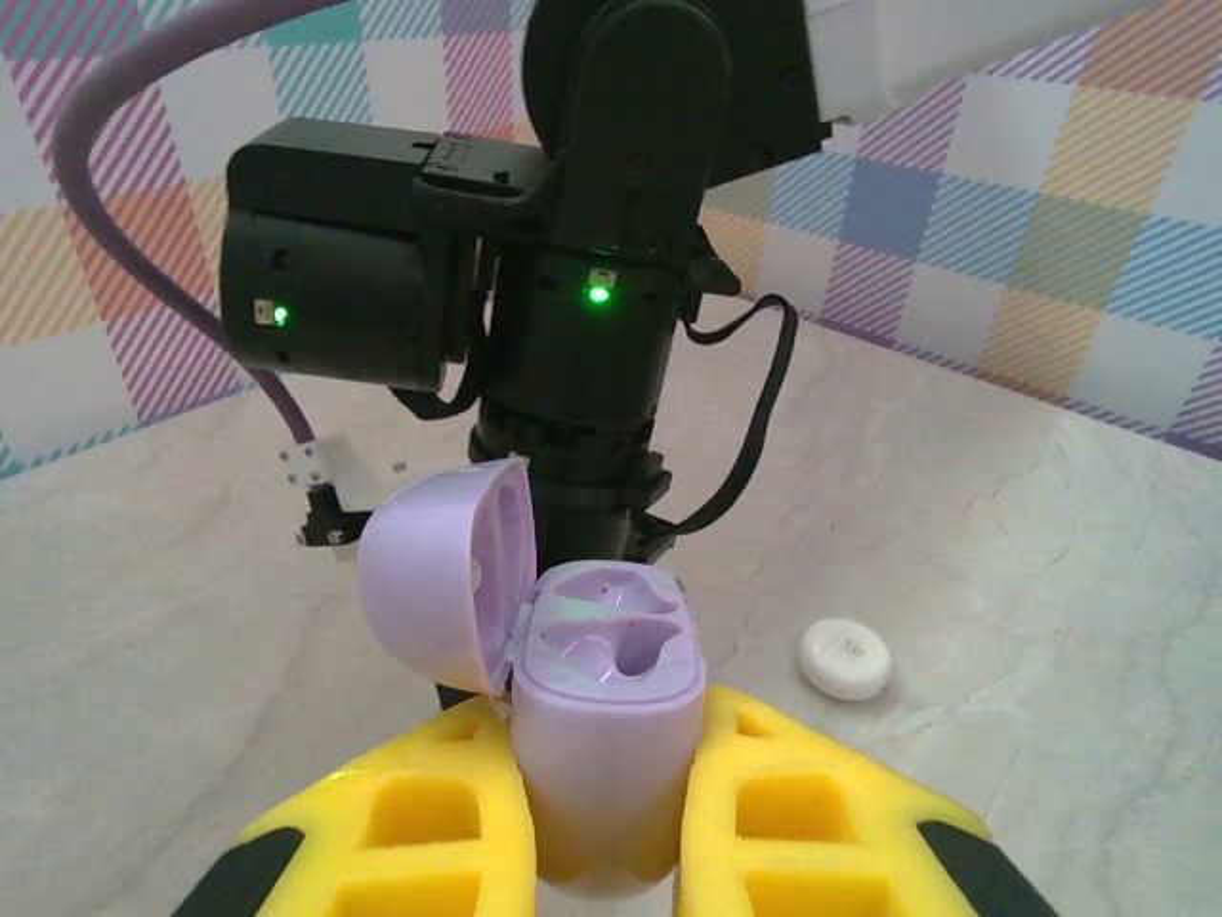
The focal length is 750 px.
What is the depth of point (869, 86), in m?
0.173
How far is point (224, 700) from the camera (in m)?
0.381
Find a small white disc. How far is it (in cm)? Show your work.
Pixel: (846, 663)
Opposite edges: (802, 638), (889, 681)
Span in pixels = sqrt((889 - 802)^2 + (681 - 638)^2) = 97 px
Real span: about 4.9 cm
Distance = focal length * real span / span in pixels = 750 * 4.9 / 97 = 37.9 cm
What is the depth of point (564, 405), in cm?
21.5
